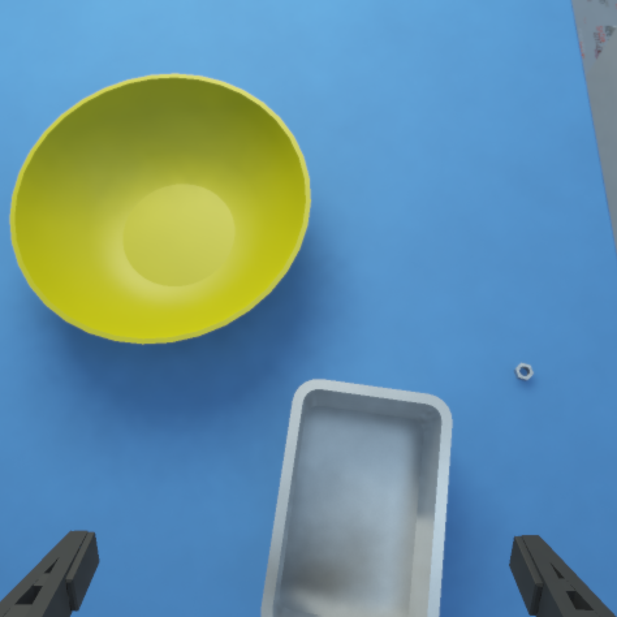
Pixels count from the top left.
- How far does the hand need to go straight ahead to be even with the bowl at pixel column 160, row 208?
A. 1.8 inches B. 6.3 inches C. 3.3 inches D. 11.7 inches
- D.
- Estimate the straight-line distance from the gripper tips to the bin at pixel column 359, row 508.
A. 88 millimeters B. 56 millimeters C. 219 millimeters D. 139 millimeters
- C.
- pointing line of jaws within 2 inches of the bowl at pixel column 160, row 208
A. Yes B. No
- B.
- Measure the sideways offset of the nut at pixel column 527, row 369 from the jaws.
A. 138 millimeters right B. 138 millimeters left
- A.
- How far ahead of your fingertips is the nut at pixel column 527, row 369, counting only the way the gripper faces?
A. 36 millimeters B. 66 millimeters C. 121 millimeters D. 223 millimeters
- D.
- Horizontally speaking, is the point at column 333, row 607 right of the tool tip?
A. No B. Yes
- B.
